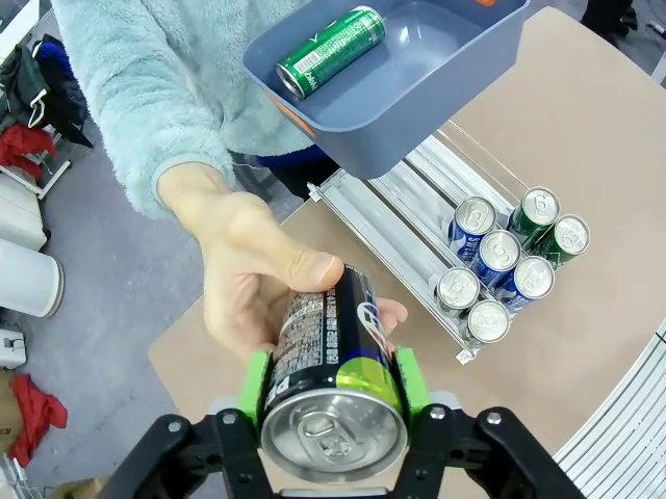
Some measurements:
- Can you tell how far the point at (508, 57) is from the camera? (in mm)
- 329mm.
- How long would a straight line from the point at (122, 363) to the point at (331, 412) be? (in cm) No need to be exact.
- 194cm.
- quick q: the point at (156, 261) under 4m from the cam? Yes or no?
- Yes.
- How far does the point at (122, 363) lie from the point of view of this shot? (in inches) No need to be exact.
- 64in.
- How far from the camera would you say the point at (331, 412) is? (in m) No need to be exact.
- 0.11m.
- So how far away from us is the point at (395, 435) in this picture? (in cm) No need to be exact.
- 11cm.
